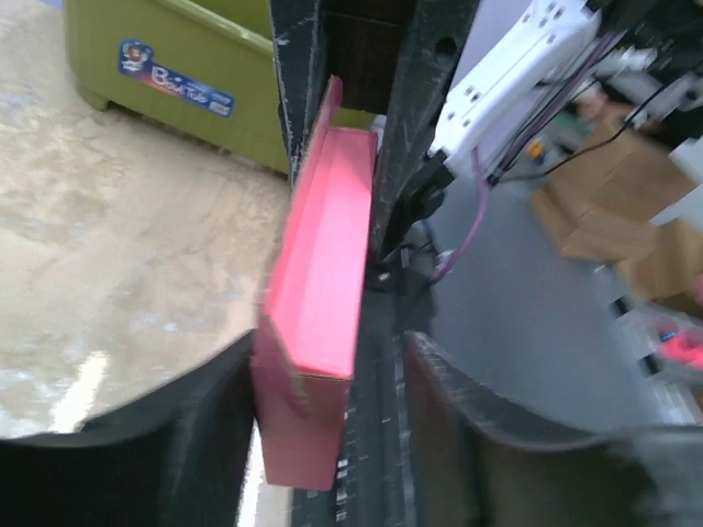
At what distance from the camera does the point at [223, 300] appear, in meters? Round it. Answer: about 0.41 m
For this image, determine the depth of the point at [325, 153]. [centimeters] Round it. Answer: about 17 cm
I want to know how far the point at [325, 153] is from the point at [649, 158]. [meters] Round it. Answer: about 0.69 m
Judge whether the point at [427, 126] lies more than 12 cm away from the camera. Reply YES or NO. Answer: YES
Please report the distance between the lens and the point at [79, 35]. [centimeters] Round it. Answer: about 43 cm
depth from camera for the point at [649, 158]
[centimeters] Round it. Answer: about 66 cm
